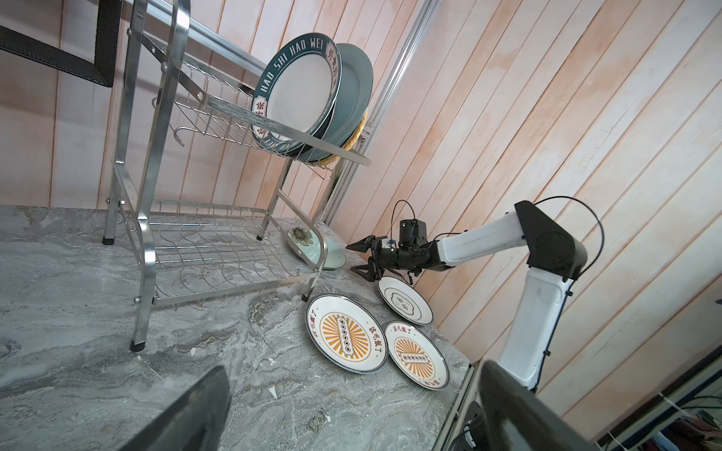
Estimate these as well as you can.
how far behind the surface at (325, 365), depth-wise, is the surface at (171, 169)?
The surface at (171, 169) sits 12.6 centimetres further back.

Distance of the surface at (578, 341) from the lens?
Roughly 65.7 centimetres.

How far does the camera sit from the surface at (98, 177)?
51.3 centimetres from the camera.

